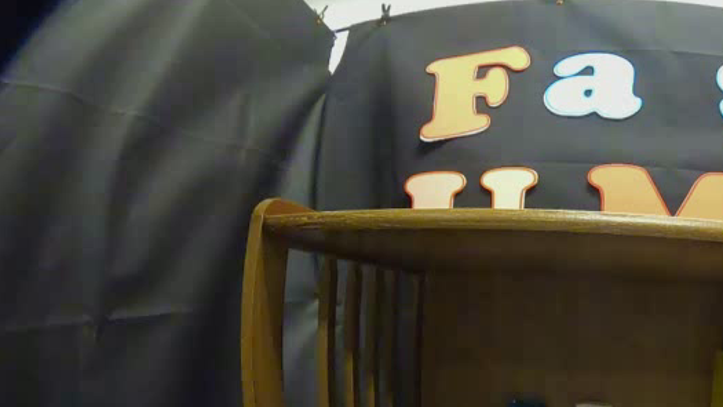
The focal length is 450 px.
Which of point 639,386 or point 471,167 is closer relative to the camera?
point 639,386

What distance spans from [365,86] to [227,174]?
19.58 inches

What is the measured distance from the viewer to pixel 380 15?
142.9 cm

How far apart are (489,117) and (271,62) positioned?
24.59 inches

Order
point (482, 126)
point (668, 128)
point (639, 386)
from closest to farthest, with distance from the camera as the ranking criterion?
point (639, 386) → point (668, 128) → point (482, 126)

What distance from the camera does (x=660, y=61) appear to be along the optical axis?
38.43 inches

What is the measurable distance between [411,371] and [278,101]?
2.890 feet

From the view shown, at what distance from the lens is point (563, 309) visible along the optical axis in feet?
1.83

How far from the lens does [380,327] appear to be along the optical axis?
0.52 m

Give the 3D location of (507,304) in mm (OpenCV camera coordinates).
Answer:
(206, 163, 598)

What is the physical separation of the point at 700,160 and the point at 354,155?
34.14 inches

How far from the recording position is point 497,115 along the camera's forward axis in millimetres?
1143

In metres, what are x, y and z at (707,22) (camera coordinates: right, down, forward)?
(0.838, -0.693, 0.944)

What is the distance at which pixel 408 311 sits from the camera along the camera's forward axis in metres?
0.62

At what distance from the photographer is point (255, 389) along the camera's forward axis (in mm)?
259

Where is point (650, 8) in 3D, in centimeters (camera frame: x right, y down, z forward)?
(71.1, -73.6, 104.9)

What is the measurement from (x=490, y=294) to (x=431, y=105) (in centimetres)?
77.6

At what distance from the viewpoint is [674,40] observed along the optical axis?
976mm

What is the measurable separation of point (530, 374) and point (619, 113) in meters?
0.80

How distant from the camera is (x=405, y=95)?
4.202 feet

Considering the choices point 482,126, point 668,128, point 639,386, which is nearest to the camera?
point 639,386

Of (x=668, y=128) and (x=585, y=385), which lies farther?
(x=668, y=128)

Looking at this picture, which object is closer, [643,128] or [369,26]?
[643,128]
